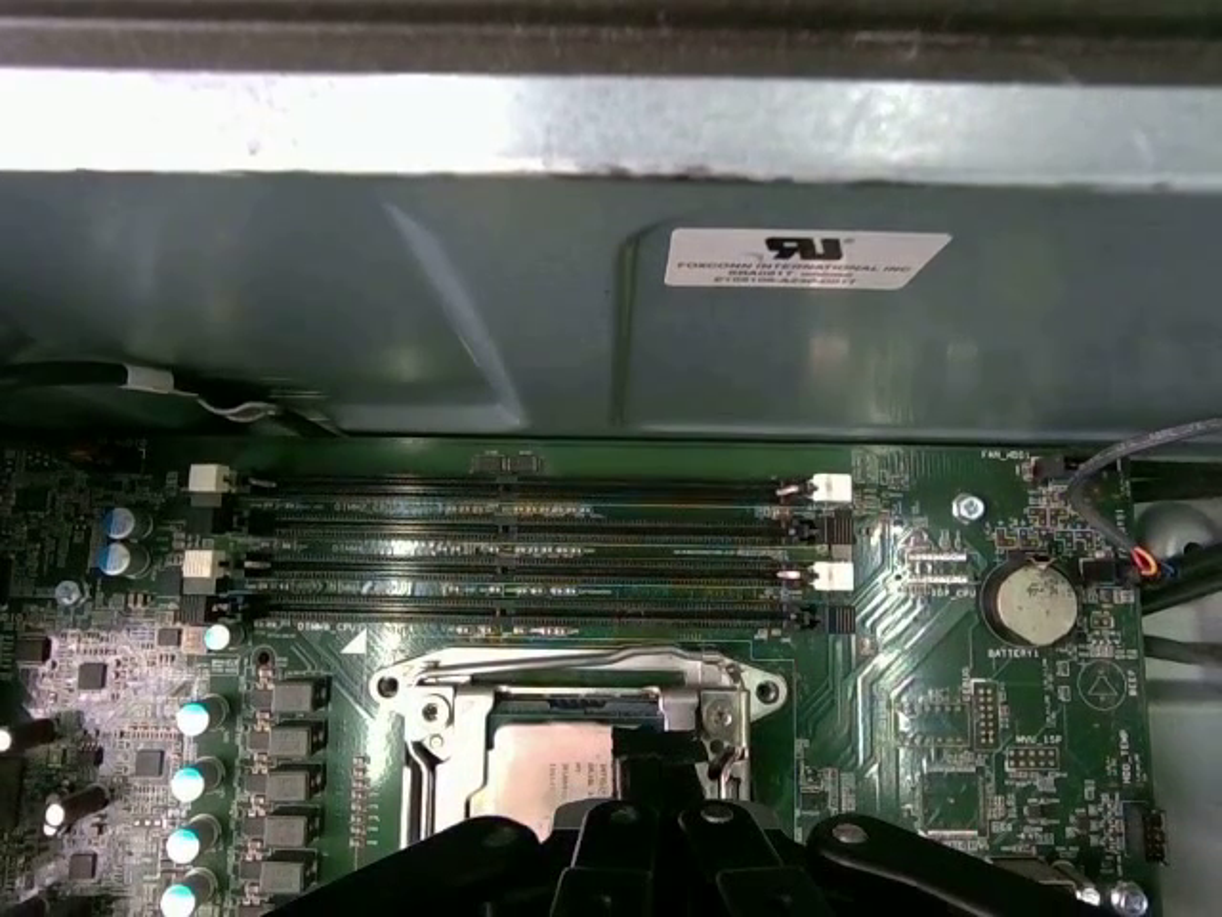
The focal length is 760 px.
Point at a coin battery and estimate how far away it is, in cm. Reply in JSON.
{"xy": [1032, 602], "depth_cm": 18.5}
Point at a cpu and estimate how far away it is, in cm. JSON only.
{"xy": [545, 780], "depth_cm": 17.8}
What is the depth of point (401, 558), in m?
0.190
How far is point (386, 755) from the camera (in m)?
0.185
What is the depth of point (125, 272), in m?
0.099
